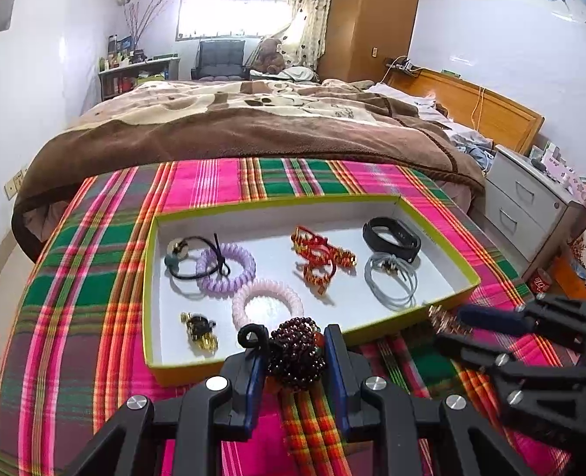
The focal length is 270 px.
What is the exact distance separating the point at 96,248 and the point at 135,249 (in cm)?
5.0

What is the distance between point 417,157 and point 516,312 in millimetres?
804

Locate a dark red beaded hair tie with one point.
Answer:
[296, 357]

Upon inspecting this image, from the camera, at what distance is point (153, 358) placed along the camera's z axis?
5.30 inches

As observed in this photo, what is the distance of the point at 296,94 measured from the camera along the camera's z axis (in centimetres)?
124.2

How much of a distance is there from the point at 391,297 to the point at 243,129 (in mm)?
655

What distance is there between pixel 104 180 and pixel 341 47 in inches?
94.35

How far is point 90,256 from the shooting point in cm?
21.4

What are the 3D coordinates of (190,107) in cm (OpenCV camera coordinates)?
(-36.3, -47.3, 82.4)

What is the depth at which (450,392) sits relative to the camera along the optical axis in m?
0.152

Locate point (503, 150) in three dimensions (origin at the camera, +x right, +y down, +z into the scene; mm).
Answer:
(843, -382, 794)

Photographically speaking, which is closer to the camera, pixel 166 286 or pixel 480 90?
pixel 166 286

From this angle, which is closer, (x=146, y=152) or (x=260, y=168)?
(x=260, y=168)

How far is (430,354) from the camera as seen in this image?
179mm

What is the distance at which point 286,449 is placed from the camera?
4.71 inches

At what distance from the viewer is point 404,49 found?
1800mm

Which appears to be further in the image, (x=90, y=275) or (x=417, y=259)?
(x=417, y=259)

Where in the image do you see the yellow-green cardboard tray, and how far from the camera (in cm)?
(453, 294), 18.8 cm

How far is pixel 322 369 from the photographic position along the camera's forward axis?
0.337 ft
